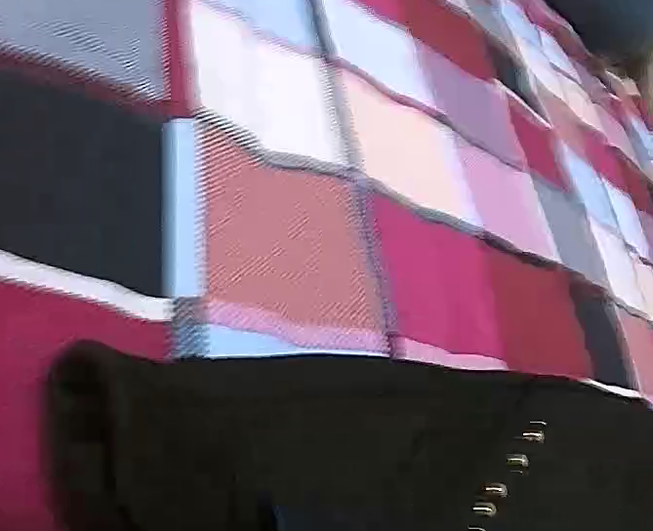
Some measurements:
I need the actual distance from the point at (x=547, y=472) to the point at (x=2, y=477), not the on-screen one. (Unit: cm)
About 16 centimetres
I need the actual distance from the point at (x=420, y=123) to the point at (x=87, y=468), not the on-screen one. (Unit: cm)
About 20 centimetres
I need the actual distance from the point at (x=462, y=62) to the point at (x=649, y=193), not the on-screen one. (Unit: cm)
About 31 centimetres
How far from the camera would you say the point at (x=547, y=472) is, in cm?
About 18 centimetres
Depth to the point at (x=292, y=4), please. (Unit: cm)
About 23 centimetres
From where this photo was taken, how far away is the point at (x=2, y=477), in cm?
About 9 centimetres
